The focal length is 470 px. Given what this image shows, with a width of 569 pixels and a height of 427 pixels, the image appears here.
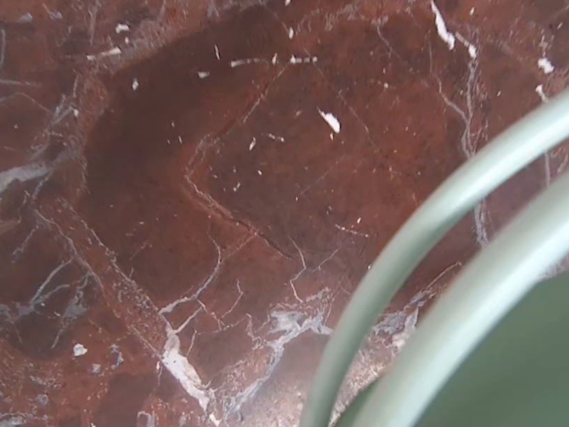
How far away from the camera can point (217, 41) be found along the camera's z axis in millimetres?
245

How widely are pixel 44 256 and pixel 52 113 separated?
0.212ft

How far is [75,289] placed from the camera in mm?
237

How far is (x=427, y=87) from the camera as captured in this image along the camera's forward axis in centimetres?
24.9

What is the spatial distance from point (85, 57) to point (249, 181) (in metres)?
0.095

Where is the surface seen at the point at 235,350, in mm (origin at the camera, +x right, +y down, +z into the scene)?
(-25, 67, 239)

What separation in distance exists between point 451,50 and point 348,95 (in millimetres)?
58

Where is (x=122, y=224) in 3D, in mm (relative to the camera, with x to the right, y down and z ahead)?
(-80, 7, 240)

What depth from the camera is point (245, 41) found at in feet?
0.806

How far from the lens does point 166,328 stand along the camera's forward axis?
238mm

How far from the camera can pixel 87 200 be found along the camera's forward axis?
0.240m

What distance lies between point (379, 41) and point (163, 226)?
0.460 ft

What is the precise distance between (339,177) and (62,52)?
0.145m

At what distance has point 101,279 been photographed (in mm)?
238

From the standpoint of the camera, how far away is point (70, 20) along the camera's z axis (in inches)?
9.56

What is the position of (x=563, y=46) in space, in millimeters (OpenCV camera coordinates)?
(148, -81, 253)

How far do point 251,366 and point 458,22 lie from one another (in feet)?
0.648

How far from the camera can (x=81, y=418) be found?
235 millimetres
